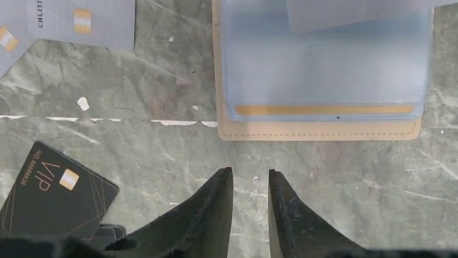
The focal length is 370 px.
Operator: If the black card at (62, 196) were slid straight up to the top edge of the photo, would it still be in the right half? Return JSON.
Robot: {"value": "no"}
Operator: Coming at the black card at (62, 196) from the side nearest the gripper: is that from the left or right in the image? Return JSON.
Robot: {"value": "right"}
